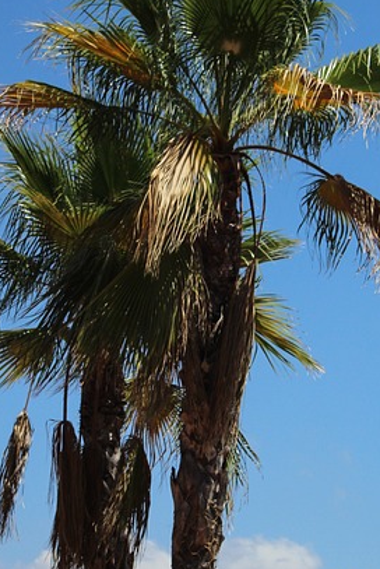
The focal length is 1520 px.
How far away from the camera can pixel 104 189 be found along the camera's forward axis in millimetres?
14332

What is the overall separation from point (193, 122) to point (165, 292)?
1.47 metres

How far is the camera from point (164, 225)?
10.7m

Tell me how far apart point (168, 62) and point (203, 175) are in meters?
1.23

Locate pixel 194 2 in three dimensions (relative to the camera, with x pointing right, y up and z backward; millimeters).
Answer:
(36, 2108, -11353)

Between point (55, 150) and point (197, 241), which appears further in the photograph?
point (55, 150)

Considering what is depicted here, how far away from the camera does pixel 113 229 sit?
11.6m

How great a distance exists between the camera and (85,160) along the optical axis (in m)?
14.4

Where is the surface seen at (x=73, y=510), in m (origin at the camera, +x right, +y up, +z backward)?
(-0.91, -1.77, -11.81)

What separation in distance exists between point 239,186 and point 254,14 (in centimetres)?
134

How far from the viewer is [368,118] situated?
11.6 metres

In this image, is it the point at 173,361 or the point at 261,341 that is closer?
the point at 173,361

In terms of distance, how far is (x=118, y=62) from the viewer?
11919mm

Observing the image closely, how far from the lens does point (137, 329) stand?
36.7 ft

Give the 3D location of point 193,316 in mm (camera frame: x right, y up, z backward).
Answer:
(26, -239, -11289)

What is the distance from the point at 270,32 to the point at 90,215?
131 inches

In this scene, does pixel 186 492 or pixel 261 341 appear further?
pixel 261 341

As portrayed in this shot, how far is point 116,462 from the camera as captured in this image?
13.6 m

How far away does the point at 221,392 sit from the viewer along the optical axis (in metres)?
11.2

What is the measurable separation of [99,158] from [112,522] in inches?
144

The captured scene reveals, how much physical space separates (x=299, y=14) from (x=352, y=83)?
1115 mm
